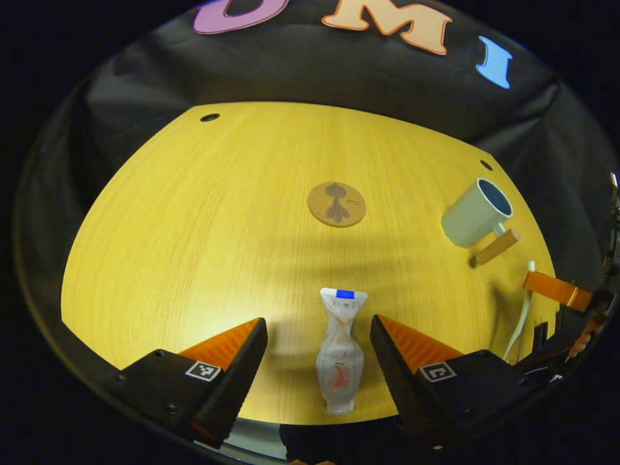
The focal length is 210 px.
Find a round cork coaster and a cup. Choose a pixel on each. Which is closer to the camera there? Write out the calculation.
Round cork coaster: pixel (337, 205), depth ≈ 28.6 cm
Cup: pixel (478, 214), depth ≈ 22.3 cm
Compare the depths: 22.3 < 28.6
Answer: cup
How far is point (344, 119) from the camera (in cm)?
45.0
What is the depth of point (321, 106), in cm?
47.3
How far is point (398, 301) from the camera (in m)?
0.226
